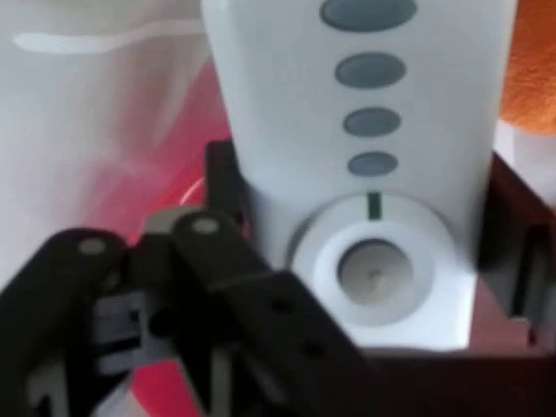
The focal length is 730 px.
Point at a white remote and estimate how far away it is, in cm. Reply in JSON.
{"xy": [360, 22], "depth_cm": 12.4}
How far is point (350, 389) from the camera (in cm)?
7.8
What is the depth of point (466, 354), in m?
0.096
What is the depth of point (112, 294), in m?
0.111
